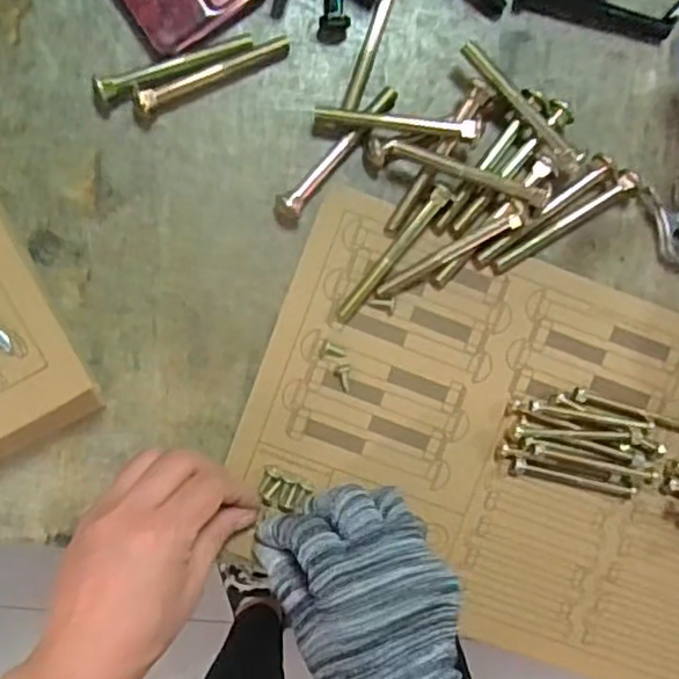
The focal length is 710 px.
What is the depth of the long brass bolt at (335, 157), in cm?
41.5
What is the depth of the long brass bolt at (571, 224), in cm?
41.8
